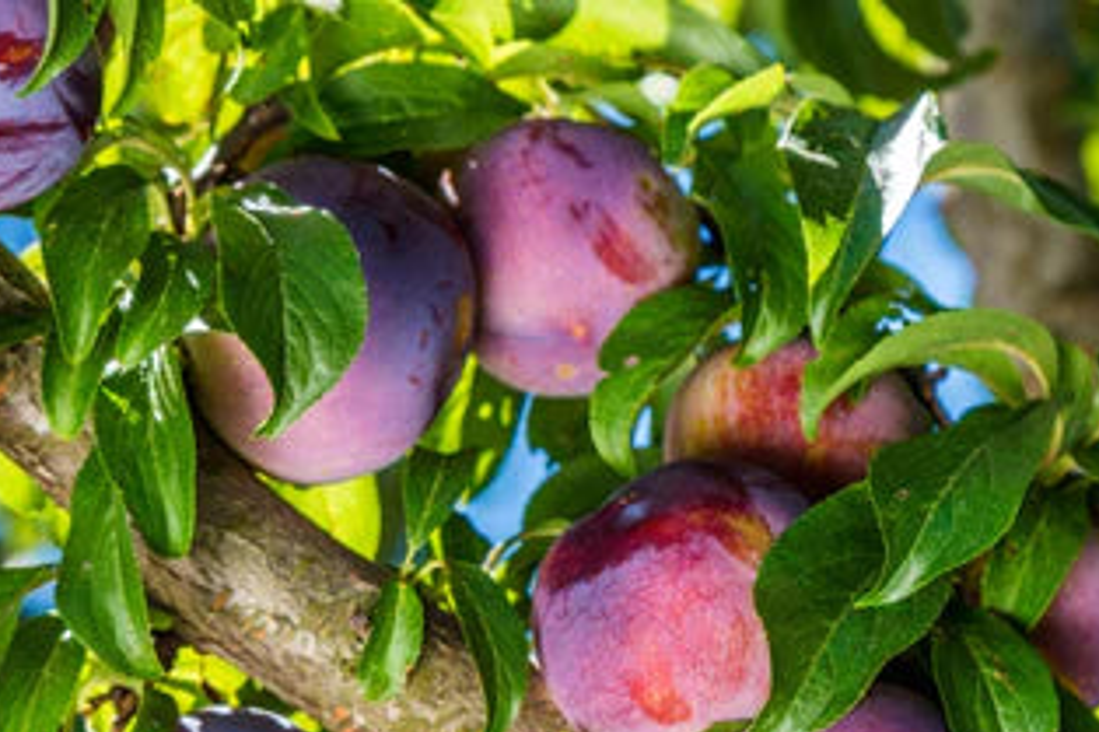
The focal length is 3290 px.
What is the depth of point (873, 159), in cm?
54.4
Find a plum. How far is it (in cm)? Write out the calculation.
Pixel: (390, 337)
Edges: (288, 478), (425, 194)
Apparent span = sqrt((425 - 288)^2 + (478 - 194)^2) = 315 px
True span ≈ 5.6 cm
Depth = focal length * true span / apparent span = 3290 * 5.6 / 315 = 58.5 cm
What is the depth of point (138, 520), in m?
0.545
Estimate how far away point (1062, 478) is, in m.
0.589
